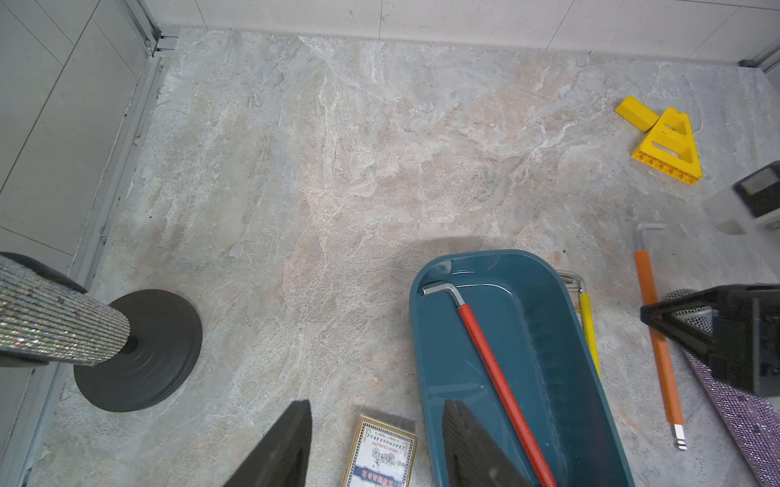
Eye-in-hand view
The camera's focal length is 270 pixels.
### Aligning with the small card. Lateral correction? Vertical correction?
Right by 0 cm, down by 18 cm

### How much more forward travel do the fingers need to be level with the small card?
9 cm

